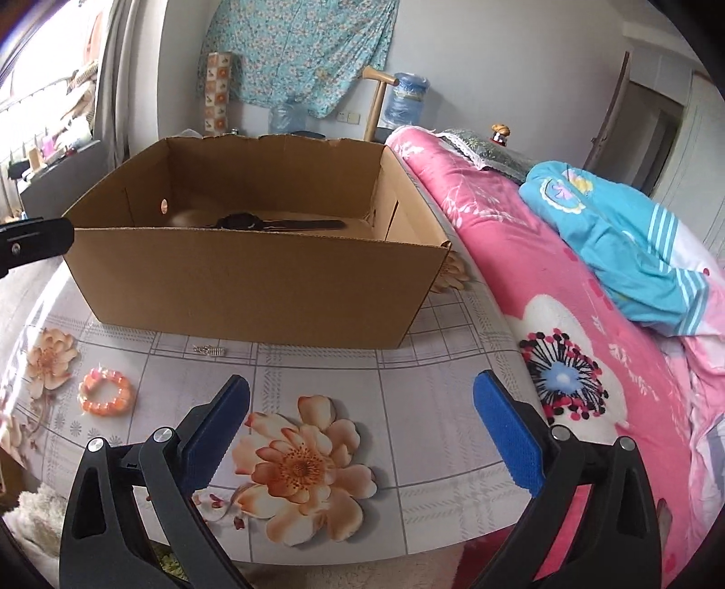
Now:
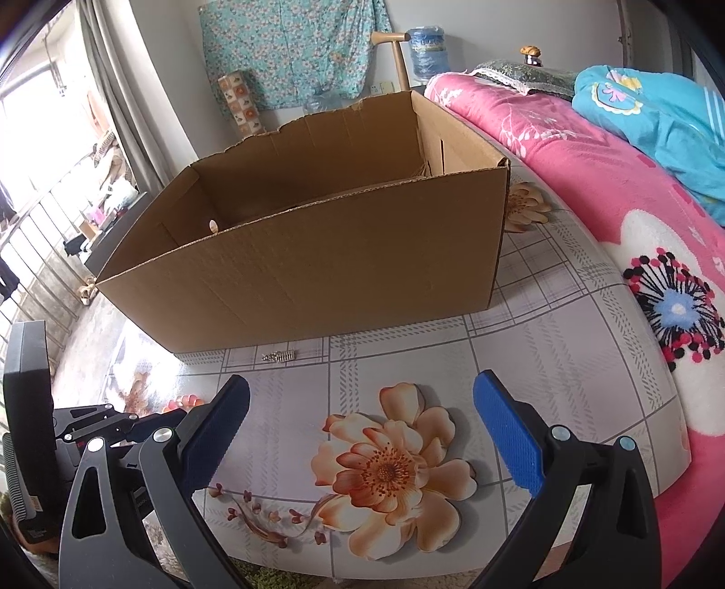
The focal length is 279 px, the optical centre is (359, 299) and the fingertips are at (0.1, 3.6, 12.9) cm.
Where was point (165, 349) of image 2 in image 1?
[95, 316]
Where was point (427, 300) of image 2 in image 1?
[352, 331]
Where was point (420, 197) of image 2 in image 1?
[371, 254]
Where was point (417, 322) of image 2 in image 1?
[336, 347]
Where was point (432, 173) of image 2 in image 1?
[376, 222]
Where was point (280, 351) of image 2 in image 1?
[211, 346]
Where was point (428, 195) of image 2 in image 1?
[379, 255]
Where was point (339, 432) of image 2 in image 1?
[259, 428]
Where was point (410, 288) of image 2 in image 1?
[343, 318]
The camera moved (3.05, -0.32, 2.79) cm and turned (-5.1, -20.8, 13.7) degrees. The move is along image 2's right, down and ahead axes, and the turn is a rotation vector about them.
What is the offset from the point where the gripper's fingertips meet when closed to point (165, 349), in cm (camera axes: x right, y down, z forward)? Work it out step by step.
In image 1: (95, 316)
Lens distortion: too large to triangulate
Depth ≈ 23.3 cm
Right of the camera ≈ -19.9 cm
Down from the camera ≈ 5.1 cm
From the fingertips = (right, down, depth) - fingertips = (-19.9, 5.1, 23.3) - (0.1, 3.6, 12.9) = (-20.0, 1.5, 10.4) cm
Is that point where the fingertips would close? no
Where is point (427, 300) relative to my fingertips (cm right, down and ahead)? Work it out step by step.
In image 1: (352, 331)
Lens distortion: small
With the camera's turn undone = (352, 331) rotated by (5.1, 20.8, -13.7) degrees = (461, 295)
Parallax in x = 461 - 427 = 34 px
Pixels from centre = 461 - 359 = 102 px
Depth = (focal length · move right - pixels from centre · move ahead) / parallax = (279 · 3.05 - 102 · 2.79) / 34 = (850.95 - 284.58) / 34 = 566.37 / 34 = 16.7 cm
Right of the camera ≈ 4.2 cm
Down from the camera ≈ 0.1 cm
From the fingertips = (right, down, depth) - fingertips = (4.2, 0.1, 16.7) - (0.1, 3.6, 12.9) = (4.1, -3.5, 3.8) cm
Is that point where the fingertips would close? no
